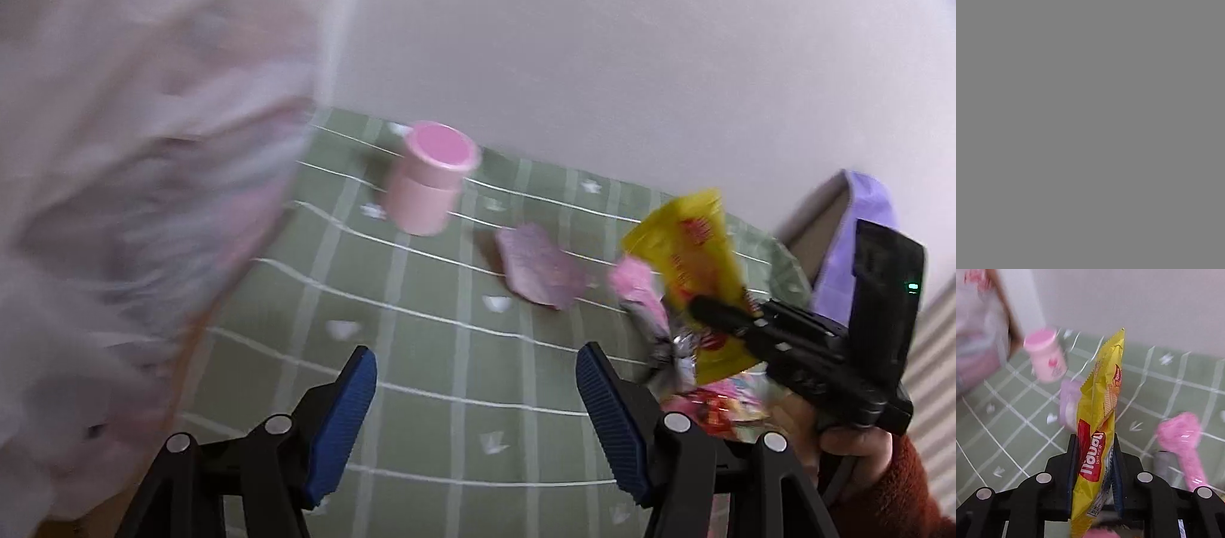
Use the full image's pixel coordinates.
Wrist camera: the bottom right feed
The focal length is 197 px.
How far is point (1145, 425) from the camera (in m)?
0.218
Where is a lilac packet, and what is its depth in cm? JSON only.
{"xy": [1068, 405], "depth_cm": 22.2}
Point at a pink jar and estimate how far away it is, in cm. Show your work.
Location: (1045, 358)
Edges: (1036, 331), (1056, 380)
Span in pixels = √((1056 − 1036)² + (380 − 331)²) = 53 px
Real span ≈ 7.9 cm
Distance from the camera = focal length × real span / span in pixels = 197 × 7.9 / 53 = 29.4 cm
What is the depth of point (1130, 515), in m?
0.063
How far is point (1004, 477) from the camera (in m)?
0.198
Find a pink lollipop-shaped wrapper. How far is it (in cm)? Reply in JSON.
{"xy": [1182, 435], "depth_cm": 19.2}
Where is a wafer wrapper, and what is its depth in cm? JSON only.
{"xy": [1096, 432], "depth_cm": 9.1}
